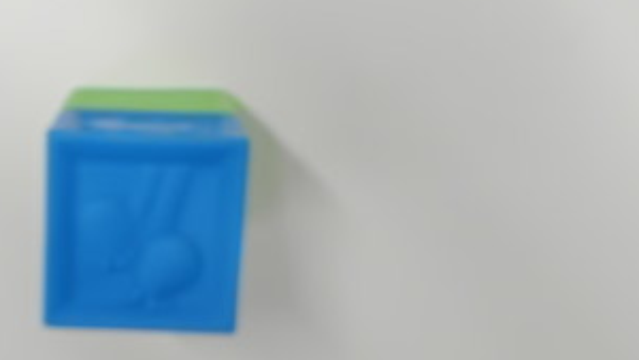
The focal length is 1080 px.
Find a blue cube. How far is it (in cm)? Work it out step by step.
Pixel: (148, 165)
Opposite edges: (46, 204), (244, 212)
Size in pixels = √((244 - 46)² + (212 - 204)²) = 198 px
Actual size ≈ 5.3 cm
Distance from the camera = focal length · actual size / size in pixels = 1080 · 5.3 / 198 = 28.9 cm
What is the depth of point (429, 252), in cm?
39.5
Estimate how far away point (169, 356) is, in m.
0.406
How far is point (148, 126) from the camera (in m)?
0.298
